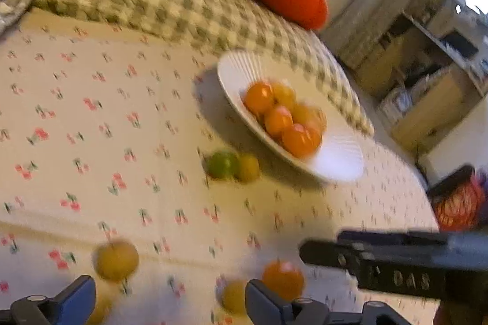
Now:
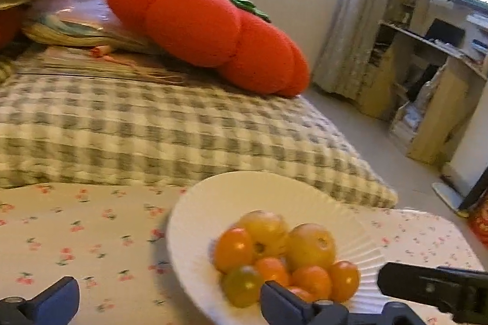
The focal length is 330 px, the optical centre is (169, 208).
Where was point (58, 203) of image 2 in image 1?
[125, 38]
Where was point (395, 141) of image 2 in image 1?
[382, 118]
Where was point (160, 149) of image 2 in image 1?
[209, 25]
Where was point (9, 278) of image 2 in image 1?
[85, 73]
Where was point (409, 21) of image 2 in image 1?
[428, 22]
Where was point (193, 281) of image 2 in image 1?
[233, 99]
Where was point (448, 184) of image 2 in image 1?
[420, 172]
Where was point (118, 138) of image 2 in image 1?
[180, 7]
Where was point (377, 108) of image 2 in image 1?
[373, 85]
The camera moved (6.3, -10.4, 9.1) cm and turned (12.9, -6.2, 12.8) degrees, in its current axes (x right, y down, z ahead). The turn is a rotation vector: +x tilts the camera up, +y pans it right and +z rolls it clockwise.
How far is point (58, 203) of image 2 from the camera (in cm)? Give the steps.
Match in image 1: (125, 38)
Lens distortion: too large to triangulate
Depth ≈ 32.0 cm
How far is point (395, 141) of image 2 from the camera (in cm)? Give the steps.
Match in image 1: (382, 118)
Lens distortion: too large to triangulate
Depth ≈ 169.2 cm
